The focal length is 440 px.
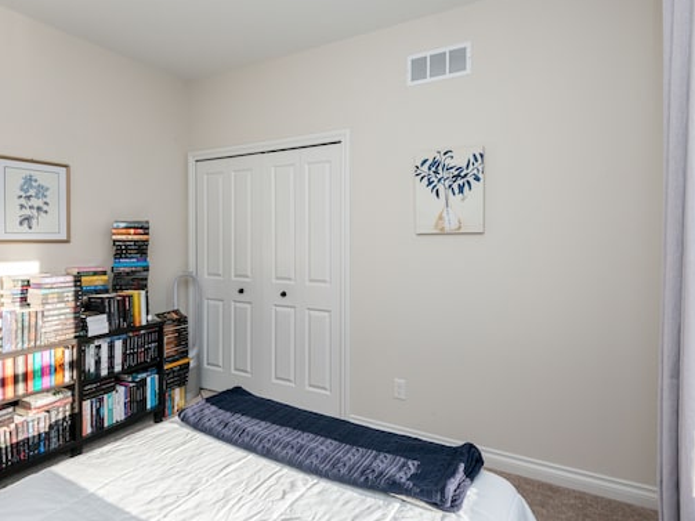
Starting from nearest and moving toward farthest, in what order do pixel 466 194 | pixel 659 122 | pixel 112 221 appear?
pixel 659 122 → pixel 466 194 → pixel 112 221

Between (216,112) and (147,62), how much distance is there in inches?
24.7

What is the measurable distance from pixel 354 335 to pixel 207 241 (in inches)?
62.6

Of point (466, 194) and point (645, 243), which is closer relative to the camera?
point (645, 243)

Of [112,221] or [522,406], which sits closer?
[522,406]

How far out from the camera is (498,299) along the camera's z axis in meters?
2.68

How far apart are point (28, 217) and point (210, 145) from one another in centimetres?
150

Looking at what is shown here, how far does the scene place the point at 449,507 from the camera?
4.28 feet

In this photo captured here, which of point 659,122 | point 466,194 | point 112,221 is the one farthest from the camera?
point 112,221

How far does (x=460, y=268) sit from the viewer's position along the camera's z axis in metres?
2.77

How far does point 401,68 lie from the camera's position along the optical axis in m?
2.93

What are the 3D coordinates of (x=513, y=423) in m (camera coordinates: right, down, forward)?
(0.97, 0.96, 2.65)

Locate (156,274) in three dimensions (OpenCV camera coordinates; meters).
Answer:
(-1.58, 0.11, 3.63)

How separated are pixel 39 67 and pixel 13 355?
1.85 m

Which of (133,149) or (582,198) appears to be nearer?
(582,198)

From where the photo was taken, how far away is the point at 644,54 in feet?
7.54

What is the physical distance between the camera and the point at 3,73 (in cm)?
264

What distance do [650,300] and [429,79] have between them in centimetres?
177

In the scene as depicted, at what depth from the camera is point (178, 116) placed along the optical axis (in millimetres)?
3808

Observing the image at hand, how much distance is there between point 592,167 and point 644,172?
23cm

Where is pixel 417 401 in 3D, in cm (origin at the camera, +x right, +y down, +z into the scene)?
(46, 93, 293)

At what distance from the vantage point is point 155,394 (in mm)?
3187

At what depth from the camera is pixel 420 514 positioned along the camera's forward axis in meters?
1.29
